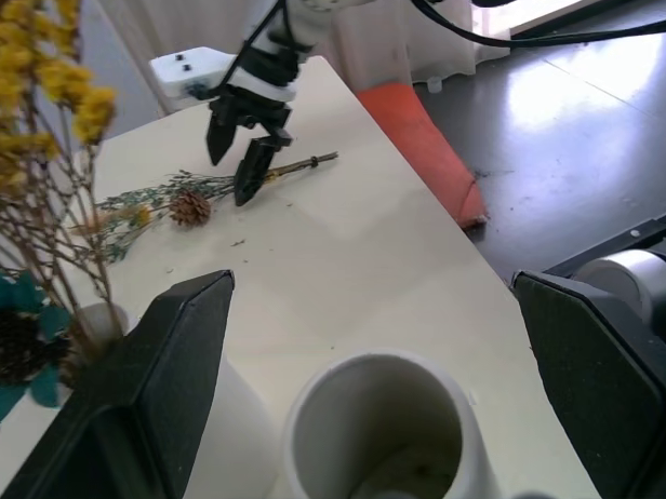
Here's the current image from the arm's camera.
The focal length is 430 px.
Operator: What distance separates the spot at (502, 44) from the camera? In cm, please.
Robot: 34.8 centimeters
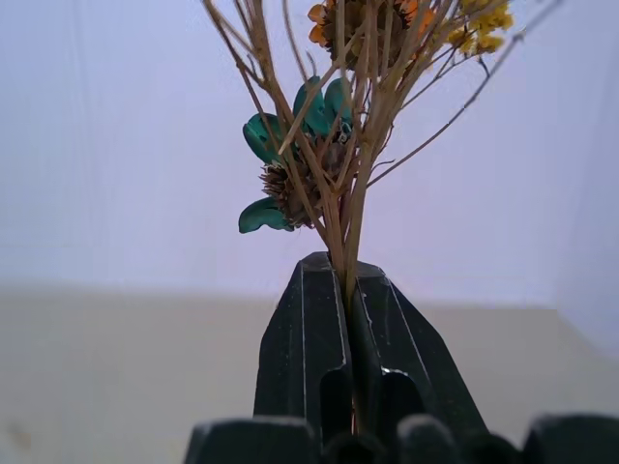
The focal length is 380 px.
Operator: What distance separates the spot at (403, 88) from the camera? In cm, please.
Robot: 8.9 centimeters
